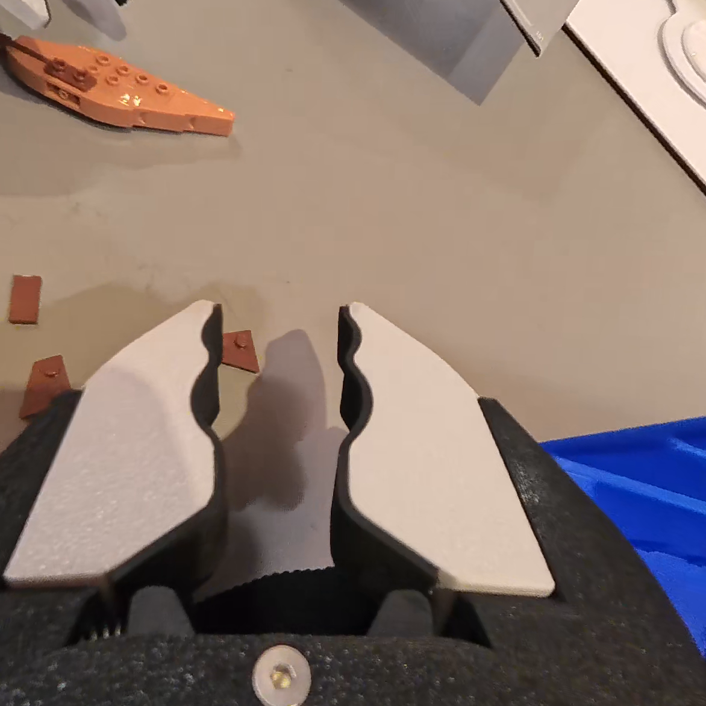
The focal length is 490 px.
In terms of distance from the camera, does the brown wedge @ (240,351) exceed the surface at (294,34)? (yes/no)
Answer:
no
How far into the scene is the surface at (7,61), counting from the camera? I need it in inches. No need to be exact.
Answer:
About 6 in.
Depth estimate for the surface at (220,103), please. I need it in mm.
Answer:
193 mm or so.
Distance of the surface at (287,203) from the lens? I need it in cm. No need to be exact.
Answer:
I'd estimate 19 cm.
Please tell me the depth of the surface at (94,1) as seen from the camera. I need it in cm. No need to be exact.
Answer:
I'd say 19 cm.
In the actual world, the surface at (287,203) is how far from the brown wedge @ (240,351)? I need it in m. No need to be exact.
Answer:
roughly 0.07 m
